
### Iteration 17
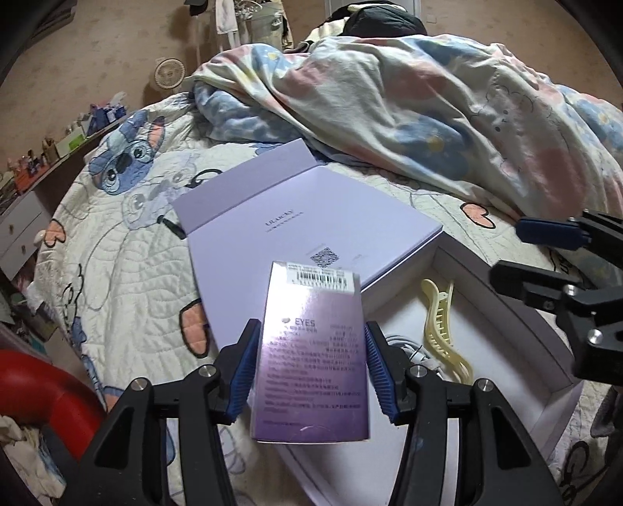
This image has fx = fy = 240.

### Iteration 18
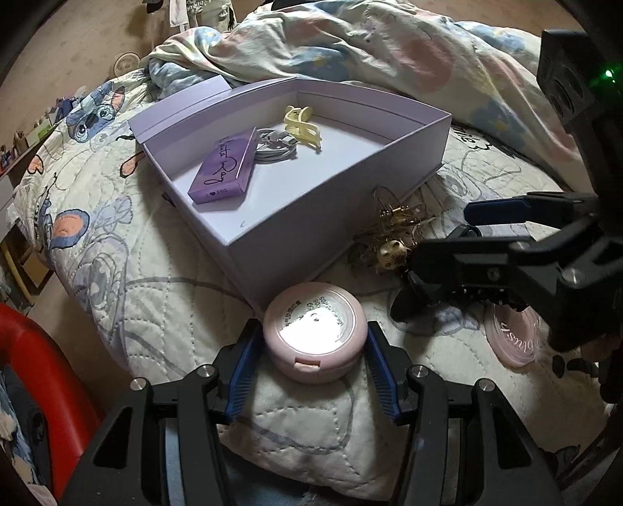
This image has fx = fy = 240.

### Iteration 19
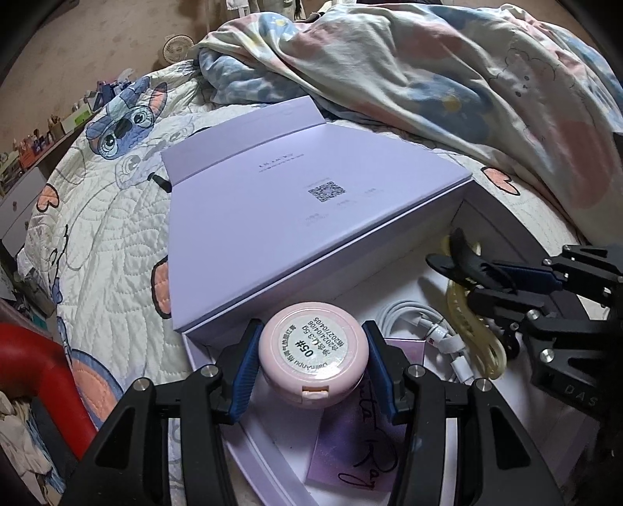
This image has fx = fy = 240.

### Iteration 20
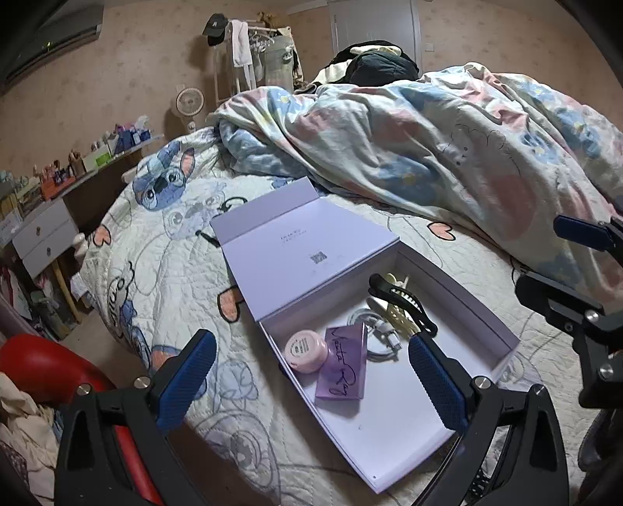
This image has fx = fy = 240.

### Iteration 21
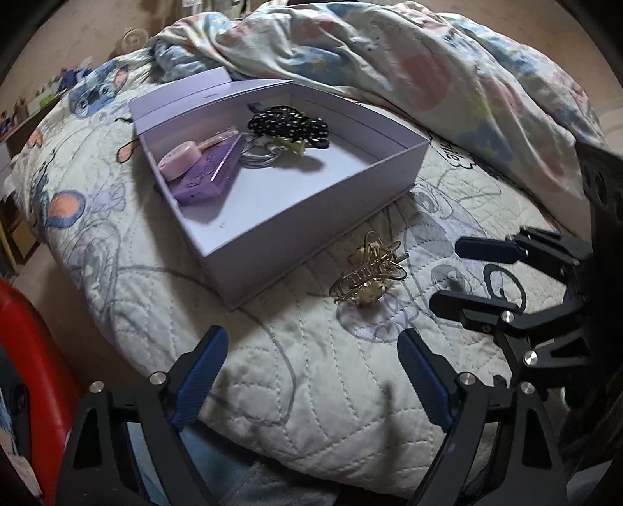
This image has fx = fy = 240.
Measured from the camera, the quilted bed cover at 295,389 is 0.124 m away.
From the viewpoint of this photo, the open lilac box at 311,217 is 0.145 m away.
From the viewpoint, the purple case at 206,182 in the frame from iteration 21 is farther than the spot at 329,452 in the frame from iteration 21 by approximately 0.074 m.
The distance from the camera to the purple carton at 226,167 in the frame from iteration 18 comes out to 0.182 m.
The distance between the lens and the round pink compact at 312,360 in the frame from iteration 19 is 0.090 m.
